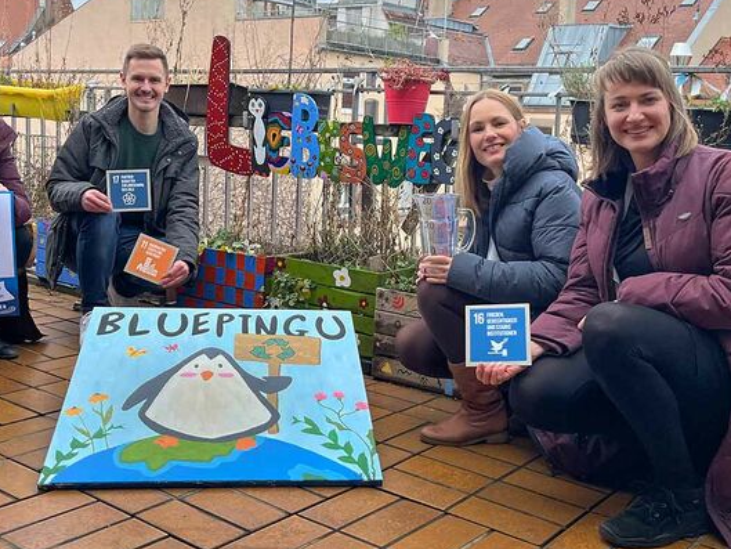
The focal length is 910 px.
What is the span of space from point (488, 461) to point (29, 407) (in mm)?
1581

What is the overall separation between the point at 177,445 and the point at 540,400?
3.35 feet

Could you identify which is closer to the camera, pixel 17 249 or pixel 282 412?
pixel 282 412

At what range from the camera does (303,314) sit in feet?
9.93

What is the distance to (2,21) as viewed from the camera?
436 inches

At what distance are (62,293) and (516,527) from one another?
3409mm

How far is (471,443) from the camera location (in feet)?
9.77

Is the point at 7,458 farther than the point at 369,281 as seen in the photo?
No

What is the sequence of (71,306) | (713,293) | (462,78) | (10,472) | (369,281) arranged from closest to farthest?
(713,293) < (10,472) < (369,281) < (71,306) < (462,78)

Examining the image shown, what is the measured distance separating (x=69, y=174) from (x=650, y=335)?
2.54 m

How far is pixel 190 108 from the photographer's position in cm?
496

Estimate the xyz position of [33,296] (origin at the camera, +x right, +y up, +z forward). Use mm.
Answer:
(-1779, -118, 4915)

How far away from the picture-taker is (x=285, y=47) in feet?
30.5

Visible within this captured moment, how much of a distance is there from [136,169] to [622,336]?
2.33 meters

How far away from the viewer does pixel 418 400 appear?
3.43 metres

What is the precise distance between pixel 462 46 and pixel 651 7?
42.6ft

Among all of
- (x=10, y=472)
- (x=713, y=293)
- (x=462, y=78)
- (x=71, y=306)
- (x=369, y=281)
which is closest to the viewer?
(x=713, y=293)

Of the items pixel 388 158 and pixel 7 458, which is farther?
pixel 388 158

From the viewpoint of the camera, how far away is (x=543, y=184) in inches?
110

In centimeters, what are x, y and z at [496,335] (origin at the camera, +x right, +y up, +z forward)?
(34, -16, 234)

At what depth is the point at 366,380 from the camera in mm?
3663

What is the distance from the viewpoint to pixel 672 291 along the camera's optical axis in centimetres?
218

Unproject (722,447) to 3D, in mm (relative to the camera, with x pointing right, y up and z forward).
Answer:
(862, -418, 2195)
